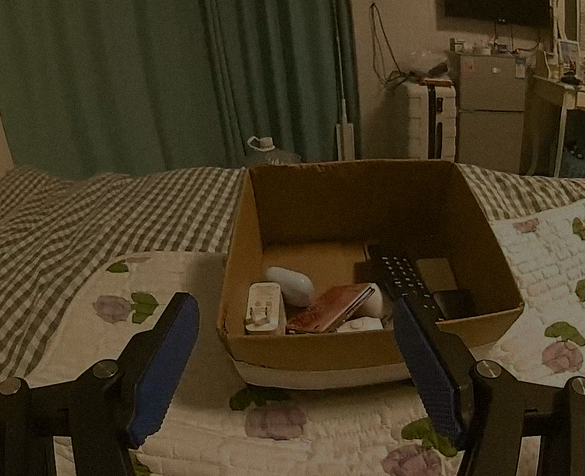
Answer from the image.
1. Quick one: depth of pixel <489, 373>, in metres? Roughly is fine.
0.07
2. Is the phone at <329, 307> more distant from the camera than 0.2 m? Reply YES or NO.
YES.
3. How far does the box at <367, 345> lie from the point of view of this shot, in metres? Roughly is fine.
0.22
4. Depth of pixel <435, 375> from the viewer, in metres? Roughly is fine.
0.08
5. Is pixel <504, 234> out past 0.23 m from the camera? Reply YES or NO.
YES.
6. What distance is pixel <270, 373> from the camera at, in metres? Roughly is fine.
0.25
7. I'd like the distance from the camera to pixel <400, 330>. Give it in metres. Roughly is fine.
0.11
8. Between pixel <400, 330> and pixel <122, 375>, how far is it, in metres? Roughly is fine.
0.08
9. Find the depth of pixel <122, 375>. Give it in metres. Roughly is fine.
0.07
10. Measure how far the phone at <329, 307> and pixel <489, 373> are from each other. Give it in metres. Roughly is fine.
0.23
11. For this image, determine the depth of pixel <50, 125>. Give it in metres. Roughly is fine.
0.89
